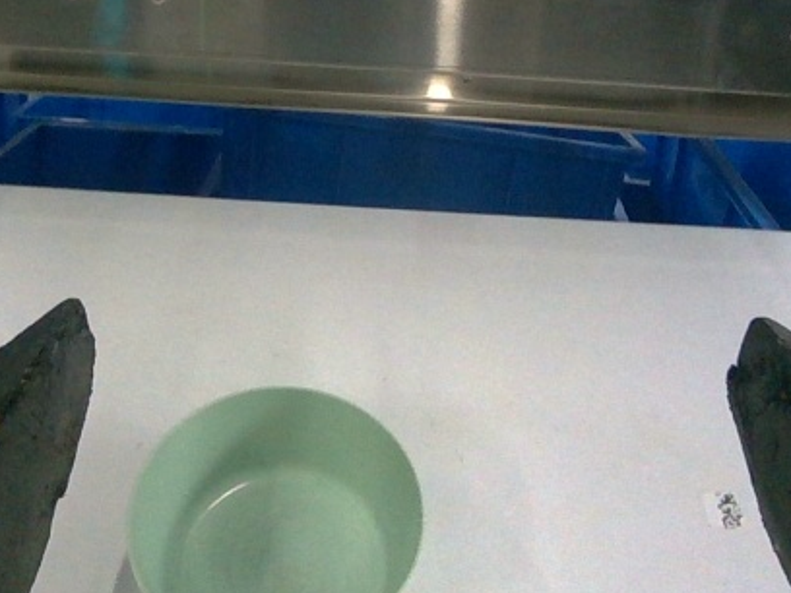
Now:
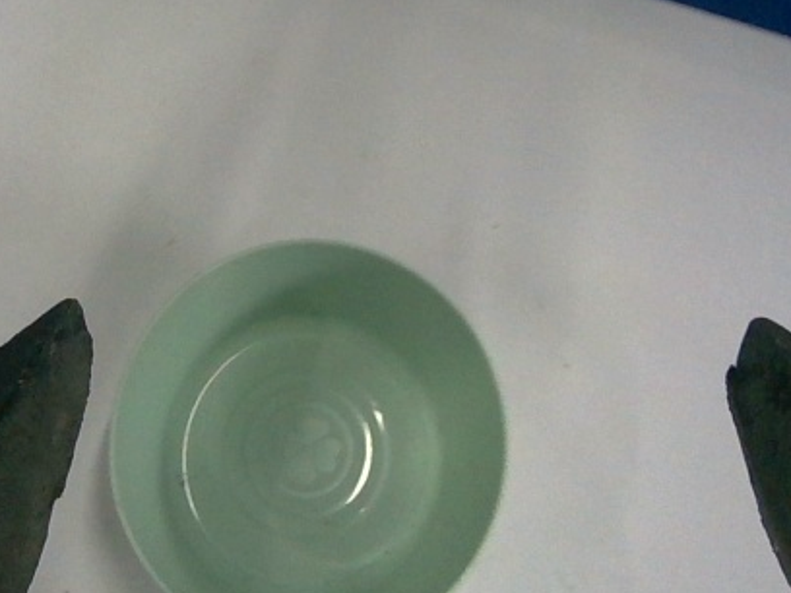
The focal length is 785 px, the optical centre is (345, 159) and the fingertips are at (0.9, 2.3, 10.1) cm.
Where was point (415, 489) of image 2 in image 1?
[366, 570]
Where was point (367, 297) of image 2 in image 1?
[300, 434]
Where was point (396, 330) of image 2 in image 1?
[327, 455]
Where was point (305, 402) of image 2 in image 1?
[268, 530]
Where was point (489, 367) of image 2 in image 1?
[404, 455]
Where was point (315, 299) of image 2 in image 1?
[261, 450]
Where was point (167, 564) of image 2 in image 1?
out of view
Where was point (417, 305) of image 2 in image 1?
[339, 425]
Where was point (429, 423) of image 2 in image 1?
[368, 520]
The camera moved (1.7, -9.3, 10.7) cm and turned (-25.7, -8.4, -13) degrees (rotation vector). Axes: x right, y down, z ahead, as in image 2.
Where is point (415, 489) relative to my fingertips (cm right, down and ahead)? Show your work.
Match in image 1: (366, 570)
Lens distortion: small
Corrected for the turn = (366, 570) rotated by (25.7, 8.4, 13) degrees = (428, 196)
Parallax in y = 196 − 489 = -293 px
Pixels from centre = 196 − 159 = 37 px
Depth = (focal length × move down − pixels from centre × move ahead) ÷ parallax = (785 × (-9.3) − 37 × 10.7) ÷ (-293) = (-7300.5 − 395.9) ÷ (-293) = -7696.4 ÷ (-293) = 26.3 cm
Right of the camera = (x − centre x) × depth ÷ focal length = (415 − 345) × 26.3 ÷ 785 = 2.3 cm
Down from the camera = (y − centre y) × depth ÷ focal length = (489 − 159) × 26.3 ÷ 785 = 11.1 cm
Offset = (right, down, depth) − fingertips = (2.3, 11.1, 26.3) − (0.9, 2.3, 10.1) = (1.4, 8.8, 16.2) cm
Between the fingers? no
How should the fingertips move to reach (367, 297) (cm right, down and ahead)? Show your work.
Match in image 1: (300, 434)
Lens distortion: small
Corrected for the turn = (300, 434) rotated by (25.7, 8.4, 13) degrees = (397, 70)
Parallax in y = 70 − 297 = -227 px
Pixels from centre = 70 − 159 = -89 px
Depth = (focal length × move down − pixels from centre × move ahead) ÷ parallax = (785 × (-9.3) − (-89) × 10.7) ÷ (-227) = (-7300.5 − (-952.3)) ÷ (-227) = -6348.2 ÷ (-227) = 28.0 cm
Right of the camera = (x − centre x) × depth ÷ focal length = (367 − 345) × 28.0 ÷ 785 = 0.8 cm
Down from the camera = (y − centre y) × depth ÷ focal length = (297 − 159) × 28.0 ÷ 785 = 4.9 cm
Offset = (right, down, depth) − fingertips = (0.8, 4.9, 28.0) − (0.9, 2.3, 10.1) = (-0.1, 2.6, 17.9) cm
Between the fingers? no
